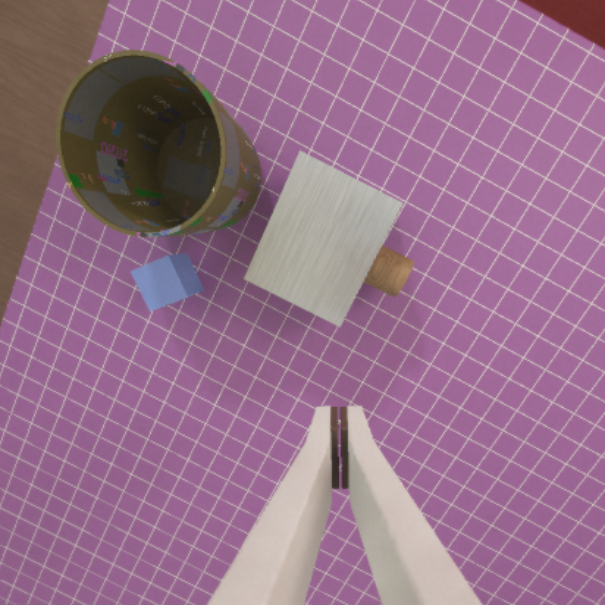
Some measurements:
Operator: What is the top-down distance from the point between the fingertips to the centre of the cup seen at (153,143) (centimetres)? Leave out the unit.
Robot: 14
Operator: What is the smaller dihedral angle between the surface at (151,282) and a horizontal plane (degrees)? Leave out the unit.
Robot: 0
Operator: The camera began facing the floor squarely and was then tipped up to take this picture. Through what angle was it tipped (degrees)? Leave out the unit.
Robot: 13
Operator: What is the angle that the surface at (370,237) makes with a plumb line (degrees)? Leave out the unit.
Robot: 90
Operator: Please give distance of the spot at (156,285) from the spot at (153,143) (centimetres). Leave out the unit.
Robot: 9
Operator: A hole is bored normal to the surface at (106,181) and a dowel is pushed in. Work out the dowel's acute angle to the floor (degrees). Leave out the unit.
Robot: 2
